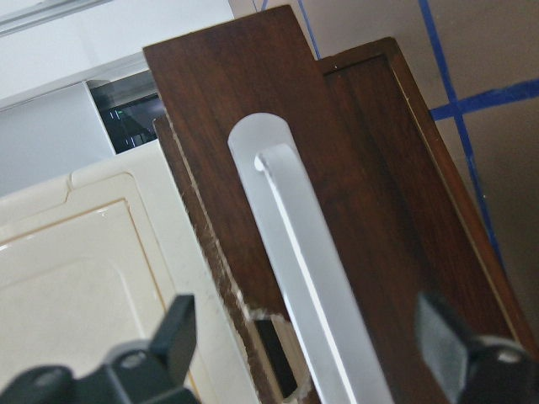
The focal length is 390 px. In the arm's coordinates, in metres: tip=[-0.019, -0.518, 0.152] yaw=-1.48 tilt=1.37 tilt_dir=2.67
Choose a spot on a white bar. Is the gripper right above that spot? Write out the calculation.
White bar: at (338, 348)
Where the gripper would land: (307, 294)
Offset right in the image ≈ 0.023 m
Offset up in the image ≈ 0.005 m (measured in the arm's xy plane; from this camera angle, the point appears below the landing spot)
Image right, in the arm's axes = (cos(yaw), sin(yaw)) = (cos(-1.48), sin(-1.48)) = (0.091, -0.996)
Image up, in the arm's axes = (-sin(yaw), cos(yaw)) = (0.996, 0.091)
Move = offset right × image right + offset up × image up = 0.023 × (0.091, -0.996) + 0.005 × (0.996, 0.091) = (0.007, -0.022) m
New position = tip + move = (-0.019, -0.518) + (0.007, -0.022) = (-0.012, -0.540) m
Length of the move = √(0.007² + (-0.022)²) = 0.023 m
Lined up (within 0.02 m)? 0.023 ≥ 0.02, so no
